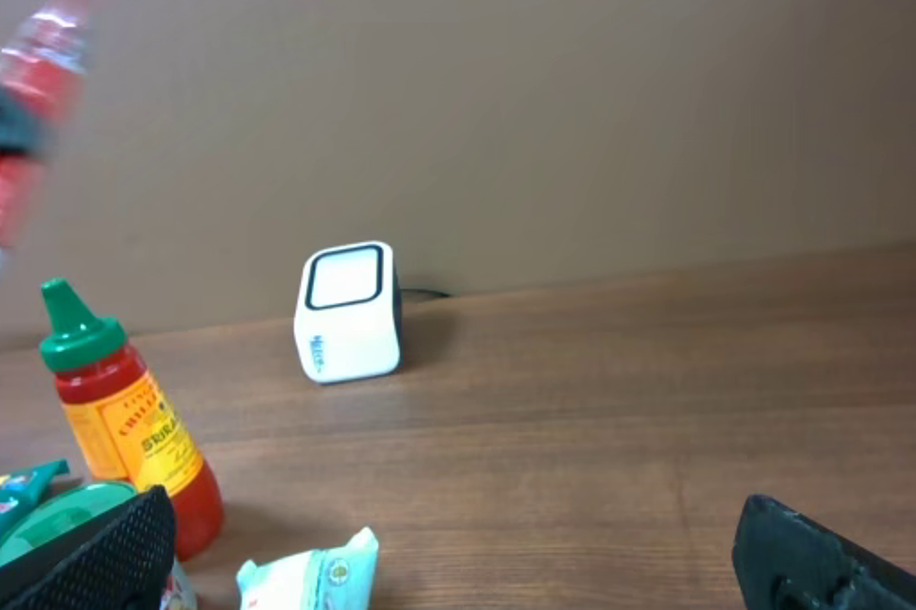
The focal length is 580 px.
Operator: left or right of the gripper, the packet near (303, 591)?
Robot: left
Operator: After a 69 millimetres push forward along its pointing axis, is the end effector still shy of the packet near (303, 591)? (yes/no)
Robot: Yes.
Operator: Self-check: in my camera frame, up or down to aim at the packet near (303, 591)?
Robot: down
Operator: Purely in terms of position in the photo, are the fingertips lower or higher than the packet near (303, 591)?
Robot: Higher.
